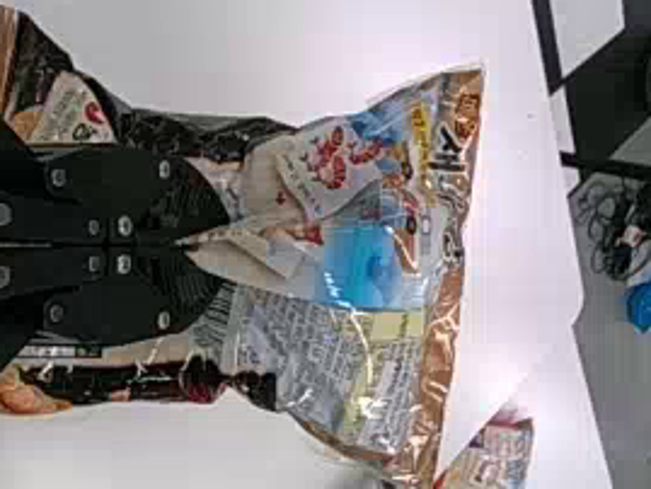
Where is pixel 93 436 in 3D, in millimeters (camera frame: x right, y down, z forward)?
(-155, 130, 375)

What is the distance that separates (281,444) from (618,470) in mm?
3405

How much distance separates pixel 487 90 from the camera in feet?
1.554

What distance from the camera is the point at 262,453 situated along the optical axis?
0.457 metres

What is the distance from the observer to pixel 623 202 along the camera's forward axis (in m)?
2.124

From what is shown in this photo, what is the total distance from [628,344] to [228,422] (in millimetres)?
2765

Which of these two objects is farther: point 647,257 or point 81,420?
point 647,257

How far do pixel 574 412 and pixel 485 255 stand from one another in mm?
514

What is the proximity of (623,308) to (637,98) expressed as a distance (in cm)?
103.8

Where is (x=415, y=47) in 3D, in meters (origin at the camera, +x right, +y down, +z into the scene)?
(0.073, -0.159, 0.417)

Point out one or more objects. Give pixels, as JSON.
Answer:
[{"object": "shiny snack bag", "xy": [376, 260]}]

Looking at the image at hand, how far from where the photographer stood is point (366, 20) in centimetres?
38.8

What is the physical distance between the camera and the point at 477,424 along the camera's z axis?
62.5 centimetres

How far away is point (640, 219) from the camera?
2205 millimetres

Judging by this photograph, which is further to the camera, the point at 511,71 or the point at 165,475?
the point at 511,71

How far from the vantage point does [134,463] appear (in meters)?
0.396

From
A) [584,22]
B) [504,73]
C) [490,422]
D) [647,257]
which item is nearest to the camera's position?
[504,73]

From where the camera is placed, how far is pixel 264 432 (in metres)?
0.453
